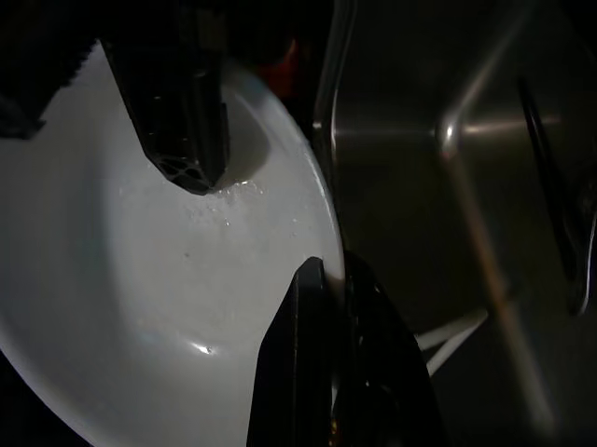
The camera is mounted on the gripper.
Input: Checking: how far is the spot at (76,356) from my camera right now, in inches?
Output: around 5.7 in
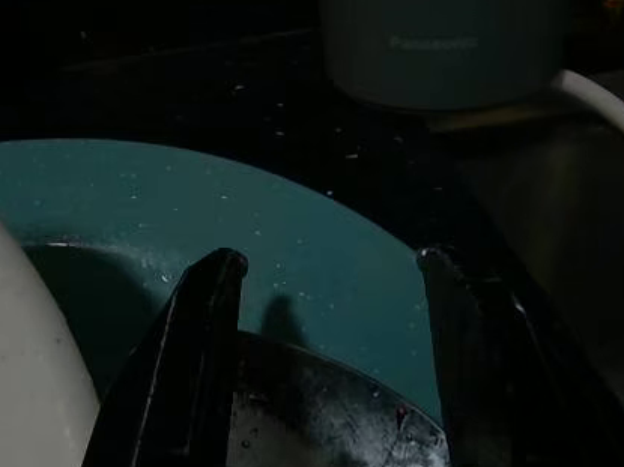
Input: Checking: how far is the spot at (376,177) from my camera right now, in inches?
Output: around 9.8 in
